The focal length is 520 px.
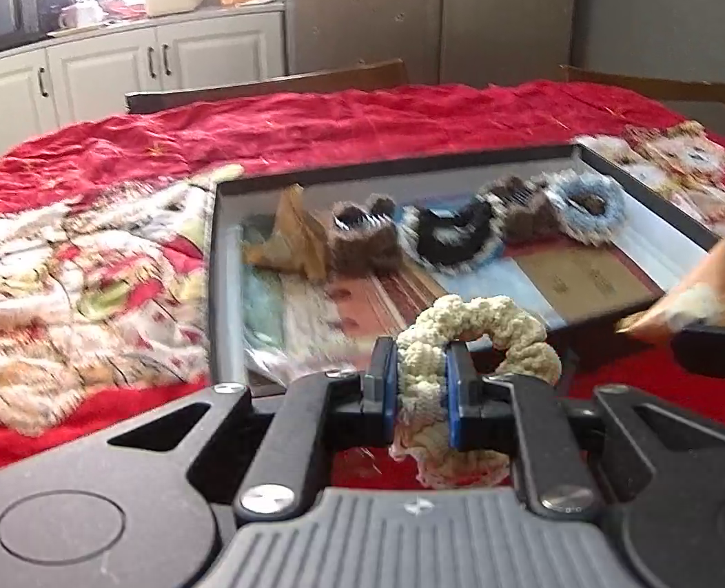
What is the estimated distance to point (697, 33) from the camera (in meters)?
0.992

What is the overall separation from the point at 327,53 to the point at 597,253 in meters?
1.250

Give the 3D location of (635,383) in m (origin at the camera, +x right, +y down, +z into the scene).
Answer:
(0.145, 0.052, 0.247)

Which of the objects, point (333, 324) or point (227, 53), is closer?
point (333, 324)

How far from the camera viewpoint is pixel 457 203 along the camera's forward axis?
1.296 feet

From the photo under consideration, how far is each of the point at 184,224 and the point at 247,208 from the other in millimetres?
60

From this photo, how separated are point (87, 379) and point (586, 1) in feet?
5.759

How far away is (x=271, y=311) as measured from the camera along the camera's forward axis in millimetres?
299

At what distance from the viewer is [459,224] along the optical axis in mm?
341

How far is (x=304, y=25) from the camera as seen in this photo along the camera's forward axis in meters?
1.298

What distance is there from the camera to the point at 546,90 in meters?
0.681

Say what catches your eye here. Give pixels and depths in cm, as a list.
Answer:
- red tablecloth [358, 121]: 55.1 cm
- patterned cloth [54, 286]: 33.2 cm
- blue-grey scrunchie [588, 207]: 36.3 cm
- shallow grey box [399, 169]: 39.6 cm
- cream scrunchie [480, 328]: 15.9 cm
- black scrunchie [454, 238]: 32.4 cm

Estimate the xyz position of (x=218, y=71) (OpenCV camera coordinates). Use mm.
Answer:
(-527, -765, 1645)

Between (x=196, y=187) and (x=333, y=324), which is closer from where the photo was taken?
(x=333, y=324)

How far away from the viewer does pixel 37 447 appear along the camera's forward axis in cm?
22.2

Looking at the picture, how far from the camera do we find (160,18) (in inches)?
59.37

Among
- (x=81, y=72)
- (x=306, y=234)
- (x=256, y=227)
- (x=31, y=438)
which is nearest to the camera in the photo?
(x=31, y=438)

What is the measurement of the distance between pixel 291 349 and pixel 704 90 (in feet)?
3.308
